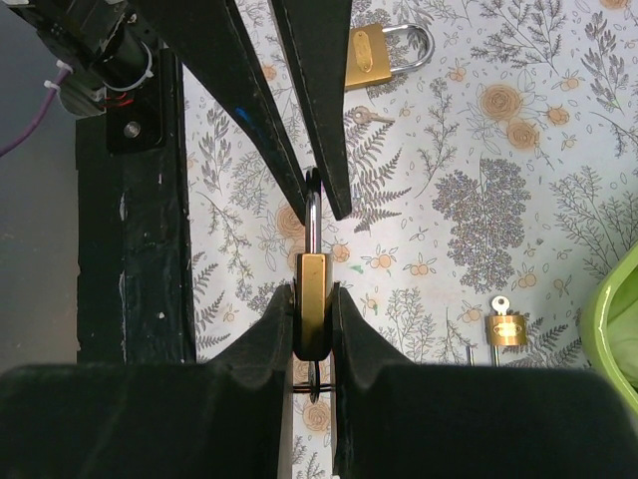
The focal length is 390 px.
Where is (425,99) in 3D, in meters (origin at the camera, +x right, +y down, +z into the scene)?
(0.109, -0.149, 0.402)

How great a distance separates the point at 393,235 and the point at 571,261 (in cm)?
16.2

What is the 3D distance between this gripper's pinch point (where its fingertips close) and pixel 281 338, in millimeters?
57

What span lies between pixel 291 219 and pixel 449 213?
15.5cm

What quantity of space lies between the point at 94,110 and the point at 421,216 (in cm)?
40.0

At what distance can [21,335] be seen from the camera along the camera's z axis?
0.422m

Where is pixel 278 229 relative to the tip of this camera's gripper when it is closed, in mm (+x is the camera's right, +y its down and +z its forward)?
(-40, -34, 250)

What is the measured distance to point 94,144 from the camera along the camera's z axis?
45.4 centimetres

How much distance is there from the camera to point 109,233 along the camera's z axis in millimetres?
428

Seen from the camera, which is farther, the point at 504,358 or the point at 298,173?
the point at 504,358

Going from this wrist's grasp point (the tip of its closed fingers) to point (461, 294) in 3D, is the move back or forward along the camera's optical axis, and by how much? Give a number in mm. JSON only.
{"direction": "forward", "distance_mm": 211}

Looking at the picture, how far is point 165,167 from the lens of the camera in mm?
435

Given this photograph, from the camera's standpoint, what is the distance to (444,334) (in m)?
0.356

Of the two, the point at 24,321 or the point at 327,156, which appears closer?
the point at 327,156

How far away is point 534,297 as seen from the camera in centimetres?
35.1

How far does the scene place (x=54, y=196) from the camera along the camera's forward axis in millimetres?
449

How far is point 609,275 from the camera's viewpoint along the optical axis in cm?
27.7

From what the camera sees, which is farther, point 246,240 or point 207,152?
point 207,152

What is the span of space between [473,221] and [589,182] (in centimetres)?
11.3

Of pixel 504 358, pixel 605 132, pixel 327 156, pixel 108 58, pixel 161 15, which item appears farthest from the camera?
pixel 108 58

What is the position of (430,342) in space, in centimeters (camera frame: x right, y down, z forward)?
(10.1, 9.0, 35.7)

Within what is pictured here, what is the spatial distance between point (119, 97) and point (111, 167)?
0.272 ft

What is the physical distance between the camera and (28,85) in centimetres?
48.7

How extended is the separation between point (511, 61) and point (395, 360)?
421 millimetres

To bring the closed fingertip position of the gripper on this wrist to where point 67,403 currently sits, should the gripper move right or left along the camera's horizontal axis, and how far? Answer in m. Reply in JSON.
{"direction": "left", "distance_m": 0.020}

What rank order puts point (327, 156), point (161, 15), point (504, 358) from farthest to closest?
point (504, 358), point (327, 156), point (161, 15)

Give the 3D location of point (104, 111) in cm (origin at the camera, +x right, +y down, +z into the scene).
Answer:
(-25.6, -15.8, 46.2)
